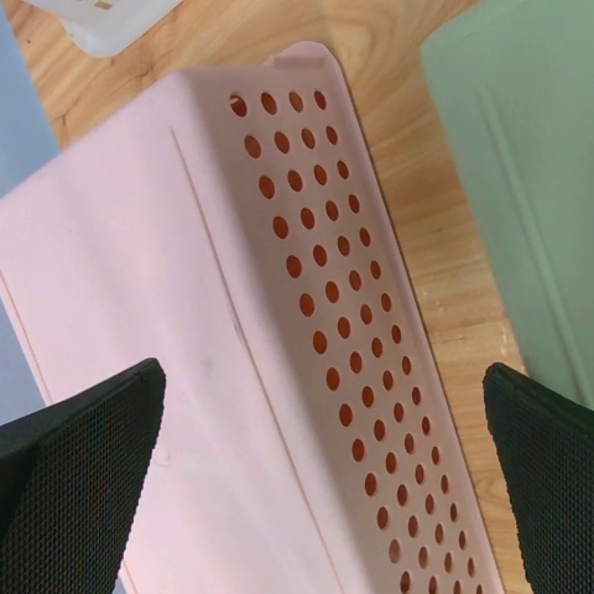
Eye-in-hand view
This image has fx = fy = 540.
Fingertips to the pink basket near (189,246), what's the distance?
7.2 cm
